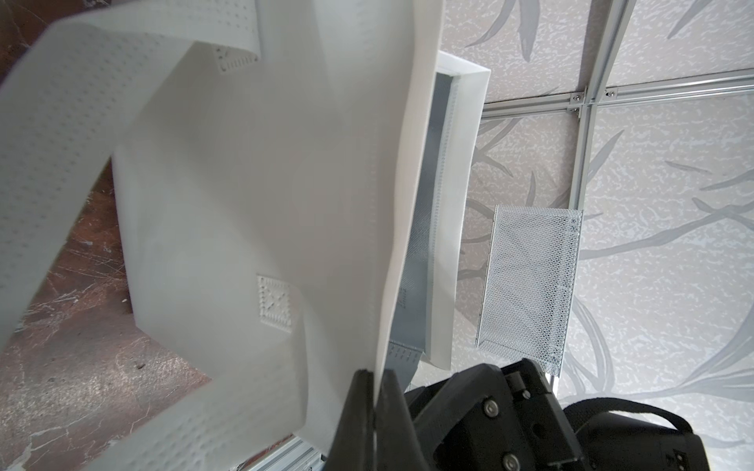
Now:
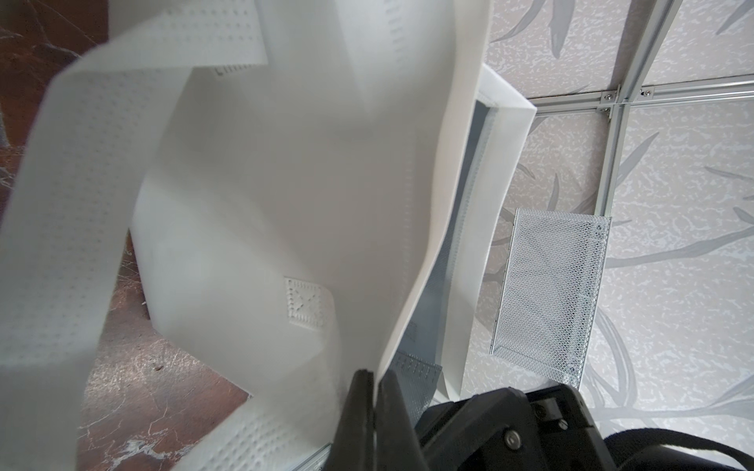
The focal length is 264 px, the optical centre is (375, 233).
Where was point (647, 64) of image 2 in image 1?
[609, 66]
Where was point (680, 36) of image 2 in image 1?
[636, 40]
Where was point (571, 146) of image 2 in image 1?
[545, 145]
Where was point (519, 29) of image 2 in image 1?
[491, 34]
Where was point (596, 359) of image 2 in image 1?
[576, 348]
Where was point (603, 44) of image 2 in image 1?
[568, 48]
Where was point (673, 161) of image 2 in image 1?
[637, 157]
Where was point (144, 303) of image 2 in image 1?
[125, 300]
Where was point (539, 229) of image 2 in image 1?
[518, 224]
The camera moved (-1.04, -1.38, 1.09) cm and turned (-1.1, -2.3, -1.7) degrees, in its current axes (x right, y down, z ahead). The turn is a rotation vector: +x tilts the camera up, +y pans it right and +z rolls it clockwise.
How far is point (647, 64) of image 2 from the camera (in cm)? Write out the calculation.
In image 1: (609, 66)
Lens distortion: small, but non-square pixels can throw off triangulation
Depth by eye: about 49.5 cm
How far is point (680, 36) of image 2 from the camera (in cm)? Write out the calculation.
In image 1: (636, 40)
Lens distortion: small, but non-square pixels can throw off triangulation
Depth by eye: about 46.5 cm
